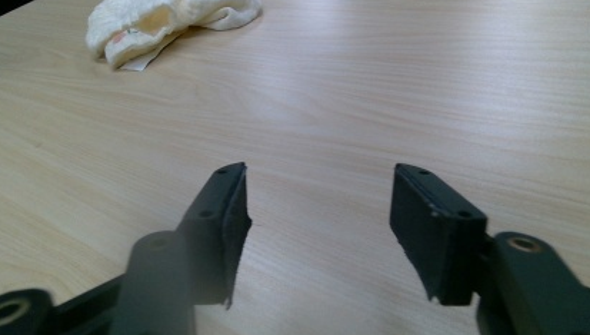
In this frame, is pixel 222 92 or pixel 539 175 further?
pixel 222 92

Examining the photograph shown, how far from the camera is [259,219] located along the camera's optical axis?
0.166 m

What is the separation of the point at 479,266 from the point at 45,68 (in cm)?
43.8

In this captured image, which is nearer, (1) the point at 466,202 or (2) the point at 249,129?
(1) the point at 466,202

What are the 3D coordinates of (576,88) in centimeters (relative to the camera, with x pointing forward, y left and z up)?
(19.4, -17.5, 4.9)

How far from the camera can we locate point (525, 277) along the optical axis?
0.057 m

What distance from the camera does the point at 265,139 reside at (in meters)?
0.207

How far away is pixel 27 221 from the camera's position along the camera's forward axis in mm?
191

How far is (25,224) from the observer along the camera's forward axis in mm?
190

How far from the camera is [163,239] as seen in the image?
0.222 feet

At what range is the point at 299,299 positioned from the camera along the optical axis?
0.445ft

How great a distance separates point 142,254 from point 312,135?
0.150 meters

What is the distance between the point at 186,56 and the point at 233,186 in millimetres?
261

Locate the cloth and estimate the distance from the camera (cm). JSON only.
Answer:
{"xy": [162, 20], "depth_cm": 30.5}

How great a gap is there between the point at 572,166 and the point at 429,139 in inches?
2.70

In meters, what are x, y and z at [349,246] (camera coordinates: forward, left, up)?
(0.148, -0.026, -0.038)

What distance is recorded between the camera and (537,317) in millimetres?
49

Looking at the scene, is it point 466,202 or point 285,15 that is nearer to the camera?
point 466,202
